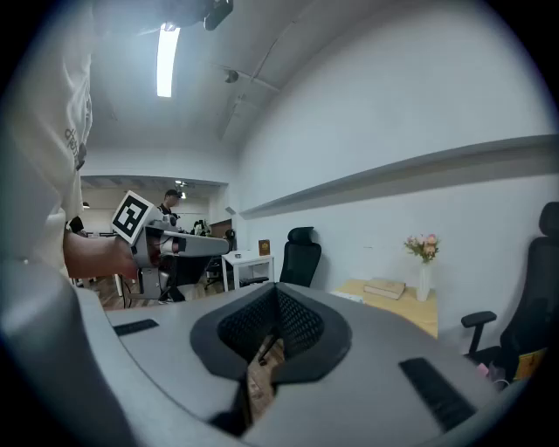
Operator: Along the viewing direction, how far away is point column 378, row 223, in m?
Robot: about 0.80 m
Operator: Tell me how far into the scene point column 245, row 191 sits, measured from the camera. Answer in m.
Robot: about 2.41 m
Operator: From the camera's point of view, is point column 185, row 189 or point column 362, row 229 farther away?
Robot: point column 185, row 189
Operator: Distance of point column 333, row 195 from the lens, in m?
Robot: about 1.11 m
Operator: Distance of point column 282, row 164 from the lens, in m?
Robot: about 1.47 m
Operator: Please report the distance between the lens and point column 255, row 161. Answer in m.
Robot: about 2.09 m
